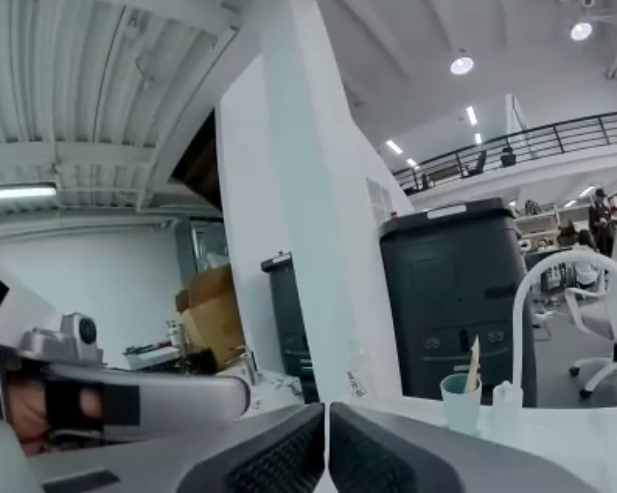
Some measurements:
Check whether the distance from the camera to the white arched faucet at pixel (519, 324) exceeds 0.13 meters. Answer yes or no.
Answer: yes
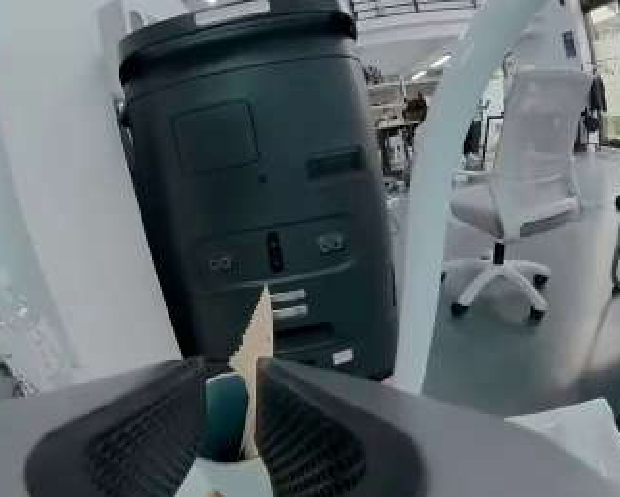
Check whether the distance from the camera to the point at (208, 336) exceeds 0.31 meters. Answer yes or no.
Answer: yes
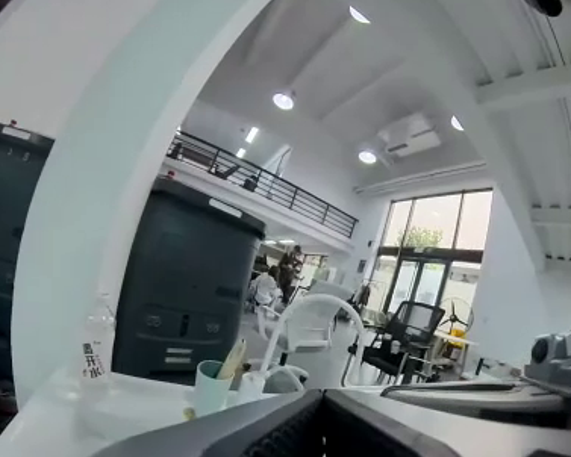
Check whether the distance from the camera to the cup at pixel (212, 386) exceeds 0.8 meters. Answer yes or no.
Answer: no
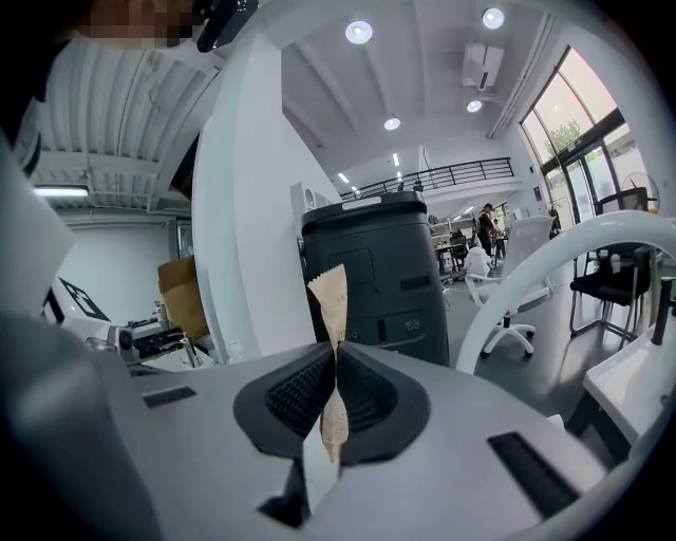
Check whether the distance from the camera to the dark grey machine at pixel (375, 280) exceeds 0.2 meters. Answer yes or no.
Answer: yes
